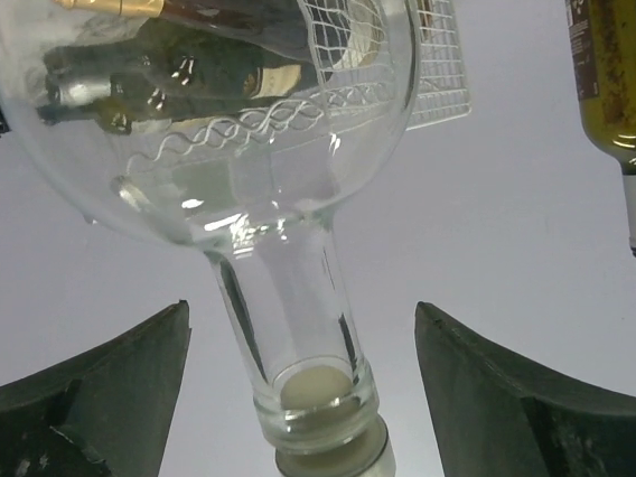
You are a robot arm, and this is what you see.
the point at 490,52 z distance from camera	57.2 centimetres
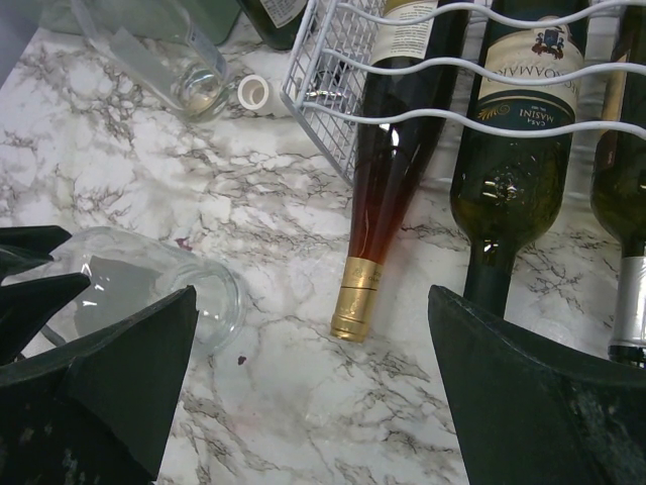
the point at 509,268 z distance from camera	26.3 centimetres
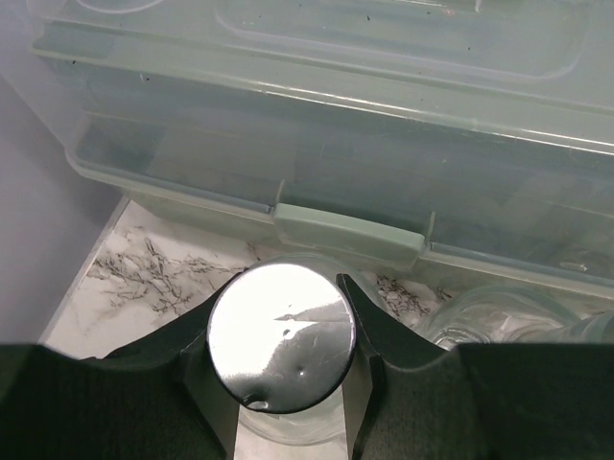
the point at 187,385 z distance from camera	7.3 centimetres
